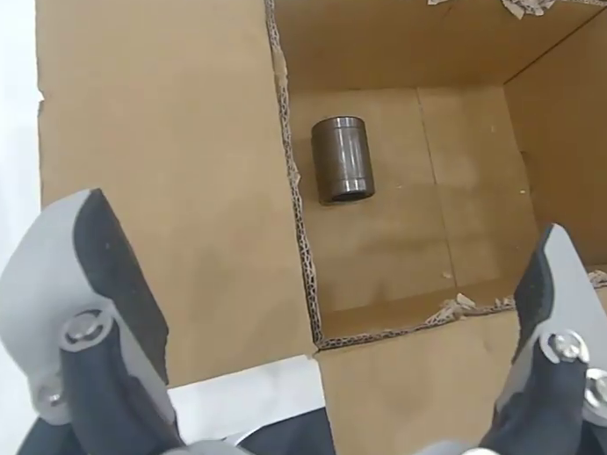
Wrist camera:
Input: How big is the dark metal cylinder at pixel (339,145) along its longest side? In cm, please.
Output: 7.6
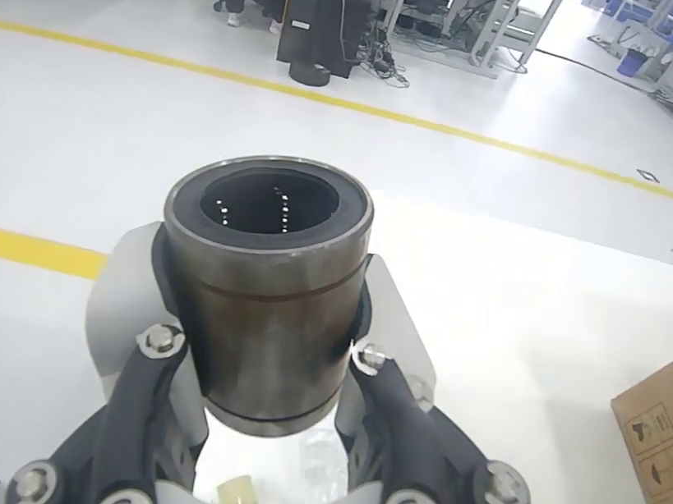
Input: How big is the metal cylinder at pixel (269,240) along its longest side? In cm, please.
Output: 8.1
